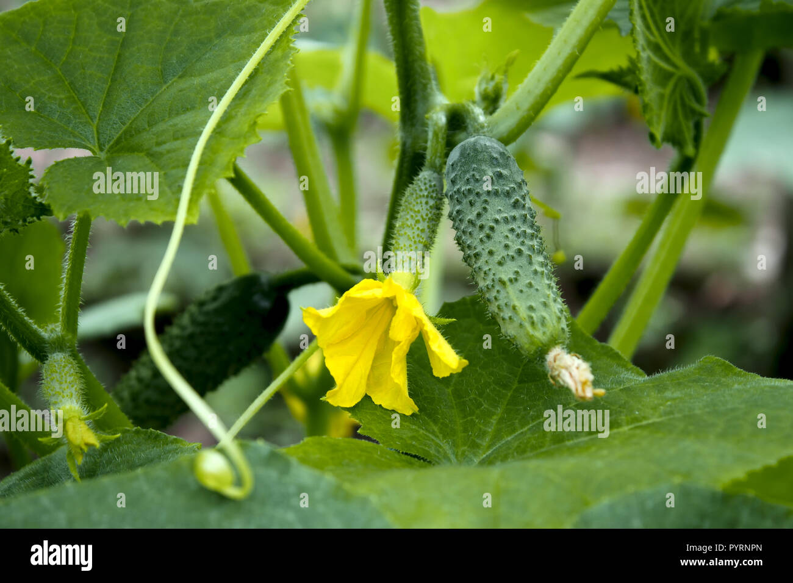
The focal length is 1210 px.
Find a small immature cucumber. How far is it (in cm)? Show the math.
Location: (504, 243)
Edge pixels: (466, 140), (544, 353)
Span in pixels = sqrt((544 - 466)^2 + (353 - 140)^2) = 227 px
Real span ≈ 5.9 cm
Depth = focal length * real span / span in pixels = 1210 * 5.9 / 227 = 31.4 cm
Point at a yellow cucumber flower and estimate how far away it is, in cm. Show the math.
Location: (377, 343)
Edge pixels: (303, 308), (447, 375)
Span in pixels = sqrt((447 - 303)^2 + (375 - 308)^2) = 159 px
Real span ≈ 4.2 cm
Depth = focal length * real span / span in pixels = 1210 * 4.2 / 159 = 32.0 cm
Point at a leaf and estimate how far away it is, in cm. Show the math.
Location: (483, 395)
Edge pixels: (359, 430), (623, 359)
Span in pixels = sqrt((623 - 359)^2 + (430 - 359)^2) = 273 px
Real span ≈ 7.6 cm
Depth = focal length * real span / span in pixels = 1210 * 7.6 / 273 = 33.7 cm
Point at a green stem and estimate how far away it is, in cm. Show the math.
Location: (684, 210)
Edge pixels: (623, 353), (756, 50)
Span in pixels = sqrt((756 - 623)^2 + (353 - 50)^2) = 331 px
Real span ≈ 11.6 cm
Depth = focal length * real span / span in pixels = 1210 * 11.6 / 331 = 42.4 cm
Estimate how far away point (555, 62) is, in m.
0.351
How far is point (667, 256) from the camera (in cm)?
42.5
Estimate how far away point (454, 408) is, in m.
0.338
